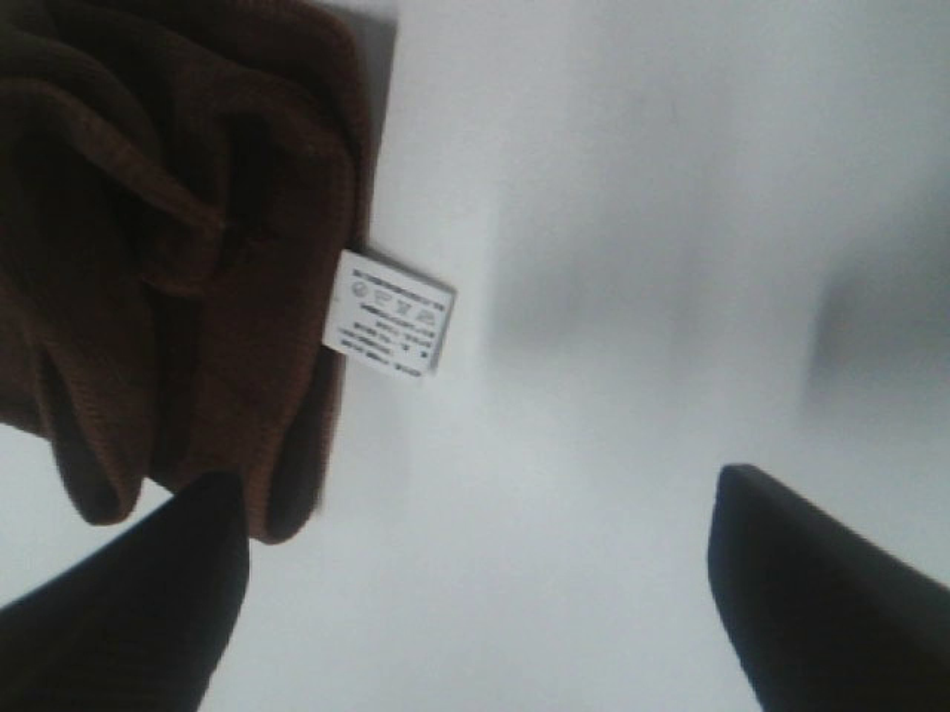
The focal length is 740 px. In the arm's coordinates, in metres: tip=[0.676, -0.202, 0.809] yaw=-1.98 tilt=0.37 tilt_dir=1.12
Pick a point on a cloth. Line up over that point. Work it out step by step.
Cloth: at (183, 137)
Going straight down, the gripper lands at: (553, 398)
Error right in the image: about -0.084 m
Error up in the image: about 0.053 m
Image right, in the arm's axes = (cos(yaw), sin(yaw)) = (cos(-1.98), sin(-1.98)) = (-0.398, -0.917)
Image up, in the arm's axes = (-sin(yaw), cos(yaw)) = (0.917, -0.398)
Move = error right * image right + error up * image up = -0.084 * (-0.398, -0.917) + 0.053 * (0.917, -0.398) = (0.082, 0.056) m
Target = tip + move = (0.676, -0.202) + (0.082, 0.056) = (0.758, -0.146) m
Length of the move = sqrt(0.082^2 + 0.056^2) = 0.099 m
Lined up already (within 0.02 m)? 0.099 >= 0.02, so no
